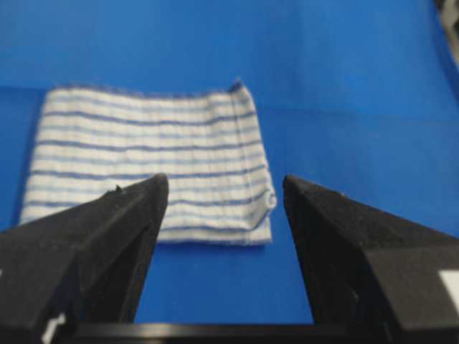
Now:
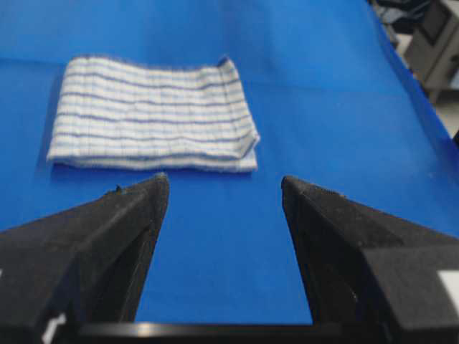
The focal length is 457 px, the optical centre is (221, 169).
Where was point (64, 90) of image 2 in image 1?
[40, 137]
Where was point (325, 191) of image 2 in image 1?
on the gripper
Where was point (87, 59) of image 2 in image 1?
[69, 91]
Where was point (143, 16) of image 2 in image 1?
[143, 17]
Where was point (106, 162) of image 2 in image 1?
hidden
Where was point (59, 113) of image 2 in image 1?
[32, 171]
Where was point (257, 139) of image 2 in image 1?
[272, 204]
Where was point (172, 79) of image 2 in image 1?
[173, 111]
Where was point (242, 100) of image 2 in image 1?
[258, 142]
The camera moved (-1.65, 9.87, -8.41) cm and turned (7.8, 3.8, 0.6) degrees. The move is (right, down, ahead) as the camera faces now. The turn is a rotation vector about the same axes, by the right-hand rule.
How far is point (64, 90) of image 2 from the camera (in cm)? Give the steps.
In image 1: (40, 137)
Lens distortion: small
Corrected for the turn = (40, 137) rotated by (-7.8, -3.8, -0.6) degrees = (4, 201)
Shift in y = 201 - 90 = 111 px
Pixels from centre = 201 - 169 = 32 px
Depth = (focal length * move down - pixels from centre * move ahead) / shift = (457 * 9.87 - 32 * (-8.41)) / 111 = (4510.59 - (-269.12)) / 111 = 4779.71 / 111 = 43.1 cm
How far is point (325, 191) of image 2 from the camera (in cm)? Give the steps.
In image 1: it moves with the camera, so can't triangulate
Depth ~ 13.7 cm
